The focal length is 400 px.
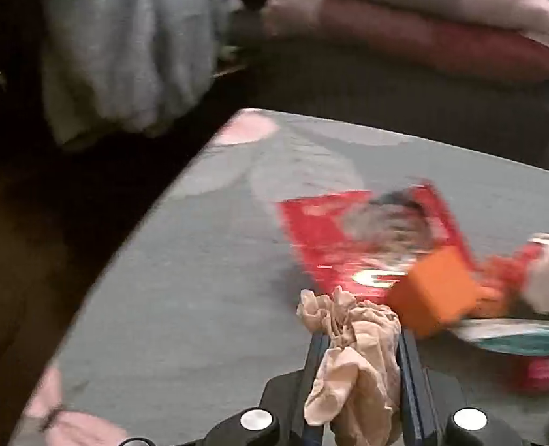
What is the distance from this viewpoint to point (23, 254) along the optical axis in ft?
3.196

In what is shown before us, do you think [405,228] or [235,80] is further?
[235,80]

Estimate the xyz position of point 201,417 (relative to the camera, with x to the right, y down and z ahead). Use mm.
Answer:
(-40, 94, 180)

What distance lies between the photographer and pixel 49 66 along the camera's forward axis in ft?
1.554

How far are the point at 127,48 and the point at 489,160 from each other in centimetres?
47.4

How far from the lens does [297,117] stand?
406 mm

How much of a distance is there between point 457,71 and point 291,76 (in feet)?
1.066

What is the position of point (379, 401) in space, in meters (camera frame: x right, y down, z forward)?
(0.024, 0.043, 0.087)

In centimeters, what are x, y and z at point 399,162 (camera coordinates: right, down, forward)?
(11.0, -5.5, 34.3)

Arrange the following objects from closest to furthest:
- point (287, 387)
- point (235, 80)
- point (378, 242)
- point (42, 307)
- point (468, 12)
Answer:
point (287, 387) → point (378, 242) → point (468, 12) → point (235, 80) → point (42, 307)

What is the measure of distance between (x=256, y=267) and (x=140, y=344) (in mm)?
88

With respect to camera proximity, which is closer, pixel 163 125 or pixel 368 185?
pixel 368 185

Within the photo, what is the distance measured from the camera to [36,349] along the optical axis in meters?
0.755

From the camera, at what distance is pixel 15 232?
103.9 cm

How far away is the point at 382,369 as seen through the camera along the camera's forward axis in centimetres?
9.4

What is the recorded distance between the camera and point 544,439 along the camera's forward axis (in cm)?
15.0

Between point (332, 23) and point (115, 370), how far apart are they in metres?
0.615

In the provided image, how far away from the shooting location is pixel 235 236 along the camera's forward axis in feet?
0.907

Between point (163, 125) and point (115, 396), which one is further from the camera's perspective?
point (163, 125)

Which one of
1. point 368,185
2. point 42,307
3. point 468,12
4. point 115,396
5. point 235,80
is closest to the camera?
point 115,396

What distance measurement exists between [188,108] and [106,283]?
1.404 ft

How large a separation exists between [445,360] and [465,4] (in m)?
0.502

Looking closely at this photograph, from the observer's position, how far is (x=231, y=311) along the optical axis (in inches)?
9.02
